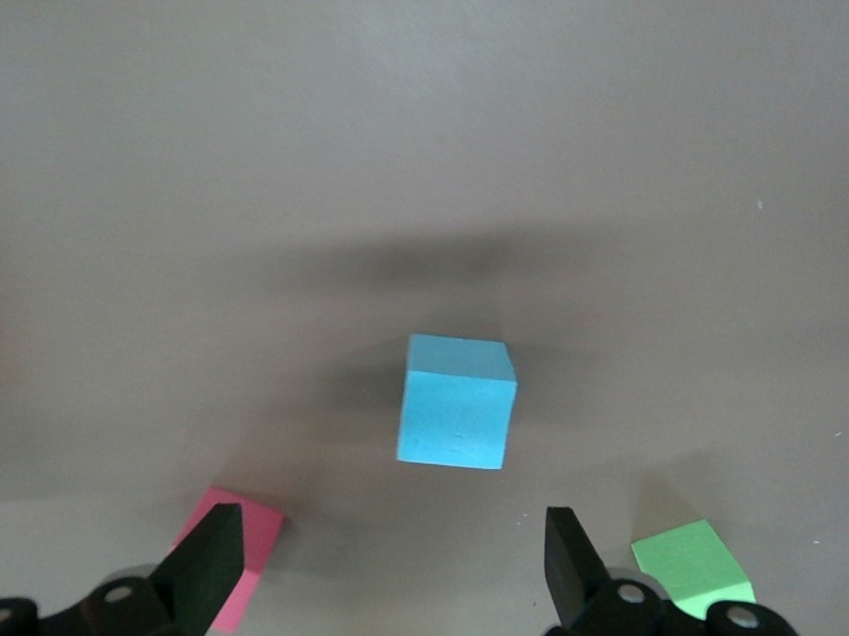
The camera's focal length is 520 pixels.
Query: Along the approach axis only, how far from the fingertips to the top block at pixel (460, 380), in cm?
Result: 11.9
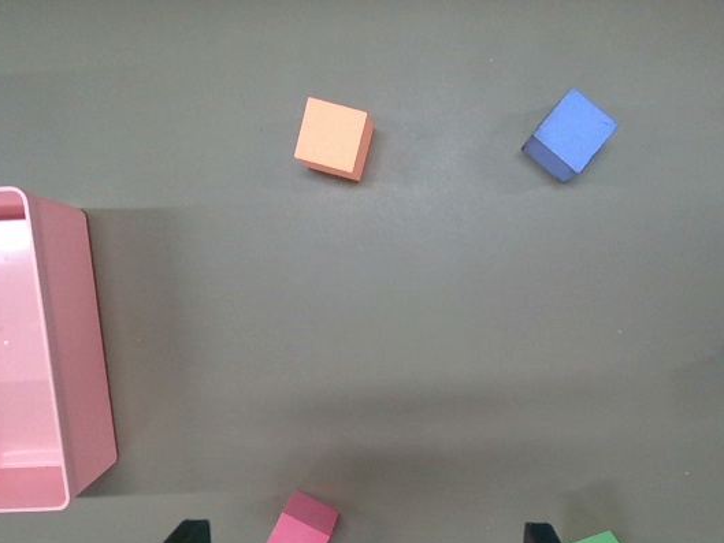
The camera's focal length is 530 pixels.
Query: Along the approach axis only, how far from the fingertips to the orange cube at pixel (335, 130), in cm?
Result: 36.4
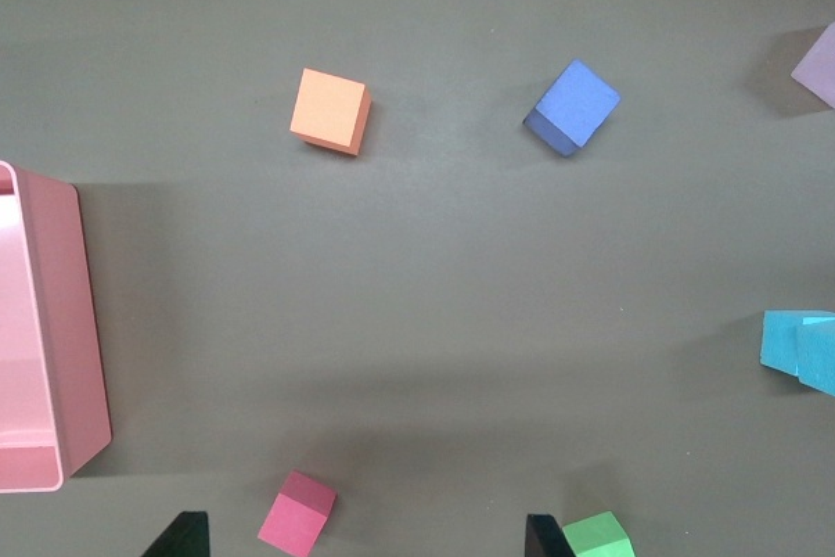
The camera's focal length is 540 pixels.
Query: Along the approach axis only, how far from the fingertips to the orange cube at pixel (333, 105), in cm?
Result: 35.8
